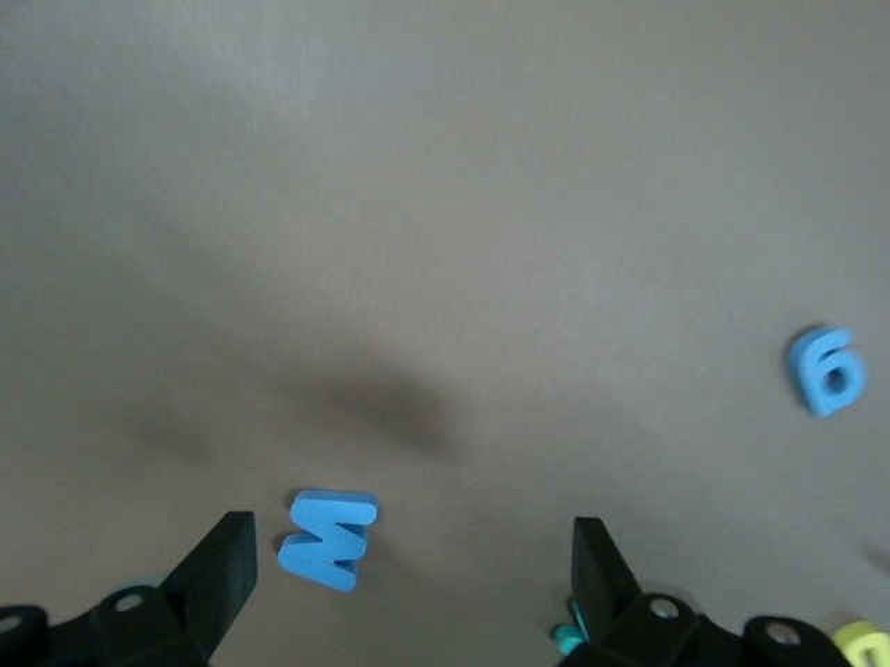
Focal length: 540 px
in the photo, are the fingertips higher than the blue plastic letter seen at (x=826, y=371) no
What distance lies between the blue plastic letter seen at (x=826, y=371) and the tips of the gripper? 6.9 inches
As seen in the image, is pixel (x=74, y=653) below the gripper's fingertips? yes
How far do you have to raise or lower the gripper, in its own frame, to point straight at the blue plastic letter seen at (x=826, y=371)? up: 1.8 inches
